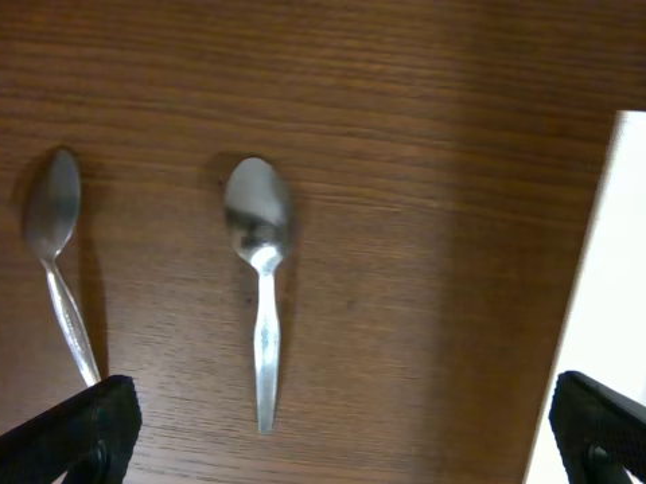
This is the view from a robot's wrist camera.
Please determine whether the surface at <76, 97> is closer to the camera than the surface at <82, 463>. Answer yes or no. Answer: No
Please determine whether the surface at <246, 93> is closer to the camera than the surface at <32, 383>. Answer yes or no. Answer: Yes
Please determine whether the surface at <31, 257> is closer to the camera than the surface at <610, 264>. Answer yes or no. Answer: No
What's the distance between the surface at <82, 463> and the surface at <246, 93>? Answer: 131 mm
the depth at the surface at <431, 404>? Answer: 208 mm
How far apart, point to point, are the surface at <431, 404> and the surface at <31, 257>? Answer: 197 mm
